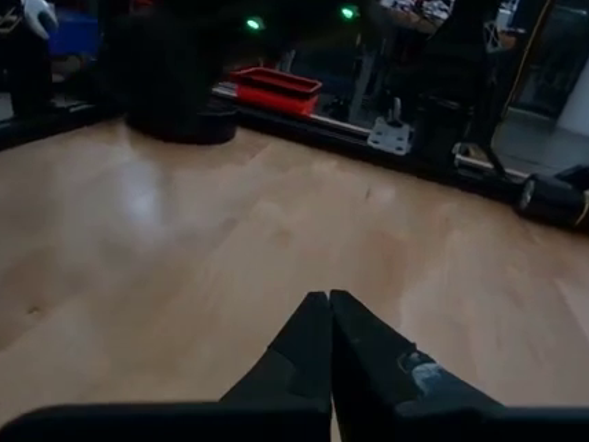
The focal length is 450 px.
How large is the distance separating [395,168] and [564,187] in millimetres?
188

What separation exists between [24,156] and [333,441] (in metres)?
0.344

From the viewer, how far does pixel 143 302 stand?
24.2cm

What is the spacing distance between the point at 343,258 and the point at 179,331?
0.148 m

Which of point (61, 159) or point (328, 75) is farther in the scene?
point (328, 75)

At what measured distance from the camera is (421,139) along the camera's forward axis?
553 mm

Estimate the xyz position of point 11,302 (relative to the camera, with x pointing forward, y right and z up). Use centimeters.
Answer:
(21.9, -14.2, -4.1)

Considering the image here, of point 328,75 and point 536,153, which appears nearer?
point 328,75

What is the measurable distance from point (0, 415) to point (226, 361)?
9.4 cm

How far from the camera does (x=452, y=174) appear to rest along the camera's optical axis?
1.805 feet

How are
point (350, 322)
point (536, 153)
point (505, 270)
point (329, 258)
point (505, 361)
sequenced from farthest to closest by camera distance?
point (536, 153)
point (505, 270)
point (329, 258)
point (505, 361)
point (350, 322)

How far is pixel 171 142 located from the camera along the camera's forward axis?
0.484 metres

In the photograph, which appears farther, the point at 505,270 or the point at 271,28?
the point at 505,270

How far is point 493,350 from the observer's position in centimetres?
27.1

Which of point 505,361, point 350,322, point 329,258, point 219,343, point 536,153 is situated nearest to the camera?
point 350,322

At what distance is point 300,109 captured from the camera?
635 millimetres

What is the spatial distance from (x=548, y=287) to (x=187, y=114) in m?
0.313

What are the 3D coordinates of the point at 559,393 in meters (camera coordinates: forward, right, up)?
(0.248, 0.149, -0.097)

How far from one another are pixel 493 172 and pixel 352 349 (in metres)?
0.544

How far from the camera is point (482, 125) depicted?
1.714 feet

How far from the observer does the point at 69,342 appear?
20.5cm

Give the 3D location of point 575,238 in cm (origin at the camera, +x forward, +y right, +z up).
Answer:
(48.6, 30.7, -2.0)

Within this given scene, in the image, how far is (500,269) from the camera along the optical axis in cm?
37.6
